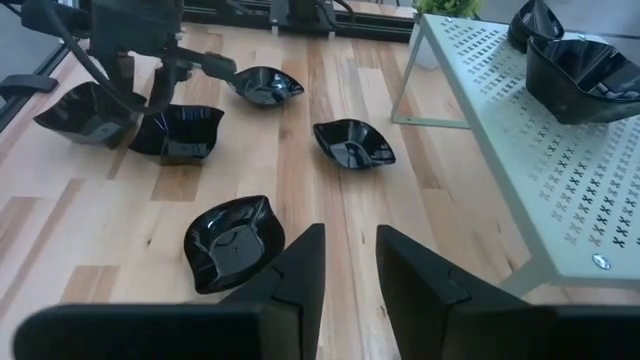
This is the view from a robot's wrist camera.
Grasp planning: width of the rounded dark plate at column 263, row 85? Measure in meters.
Roughly 0.079 m
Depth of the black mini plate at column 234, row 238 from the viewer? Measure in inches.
Roughly 12.1 in
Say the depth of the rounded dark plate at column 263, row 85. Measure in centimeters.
Roughly 46.3 cm
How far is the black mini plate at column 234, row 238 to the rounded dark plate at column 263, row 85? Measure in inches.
Roughly 9.7 in
